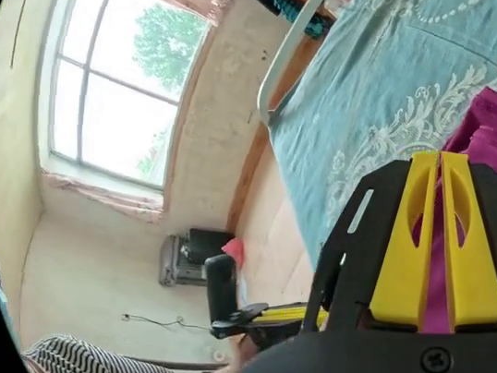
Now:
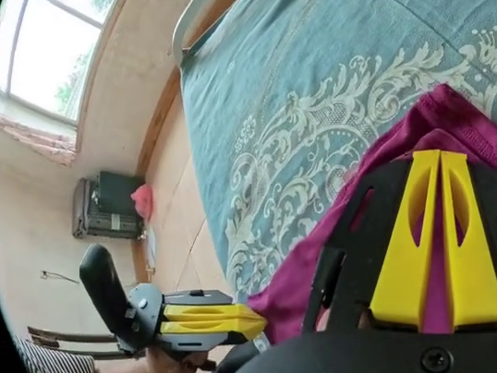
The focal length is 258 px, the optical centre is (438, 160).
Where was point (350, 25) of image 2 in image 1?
[410, 65]
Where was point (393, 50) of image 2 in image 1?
[447, 76]
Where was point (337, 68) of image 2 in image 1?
[406, 100]
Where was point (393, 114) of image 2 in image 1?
[455, 125]
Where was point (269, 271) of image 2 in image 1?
hidden
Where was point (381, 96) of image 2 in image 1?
[444, 113]
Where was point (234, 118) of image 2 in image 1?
[325, 157]
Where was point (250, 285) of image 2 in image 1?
hidden
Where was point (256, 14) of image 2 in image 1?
[329, 72]
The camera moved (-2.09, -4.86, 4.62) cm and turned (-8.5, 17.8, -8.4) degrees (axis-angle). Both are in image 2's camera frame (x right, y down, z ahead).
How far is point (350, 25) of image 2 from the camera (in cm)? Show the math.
Same point in image 1: (410, 65)
Lens distortion: too large to triangulate
Estimated depth ≈ 30.9 cm
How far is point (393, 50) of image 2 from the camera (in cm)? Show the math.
Same point in image 1: (447, 76)
Lens distortion: too large to triangulate
Estimated depth ≈ 27.8 cm
